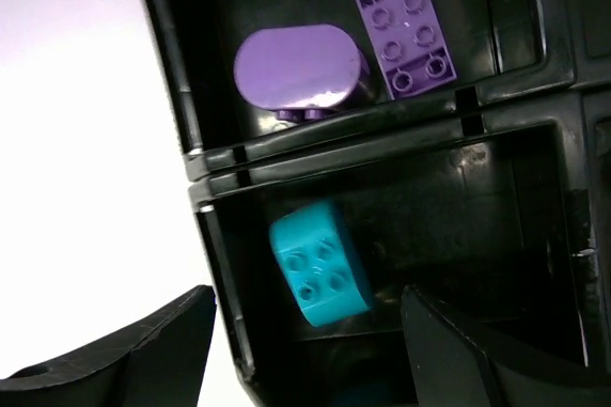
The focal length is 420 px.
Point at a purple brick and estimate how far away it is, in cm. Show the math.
Position in the image: (396, 9)
Edges: (372, 42), (437, 19)
Apparent size = sqrt((437 - 372)^2 + (42 - 19)^2) = 69 px
Physical size: about 3.1 cm
Distance from the camera = focal length * physical size / apparent size = 420 * 3.1 / 69 = 18.9 cm
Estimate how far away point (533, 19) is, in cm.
13.7
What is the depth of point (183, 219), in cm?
27.0
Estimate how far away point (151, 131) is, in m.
0.264
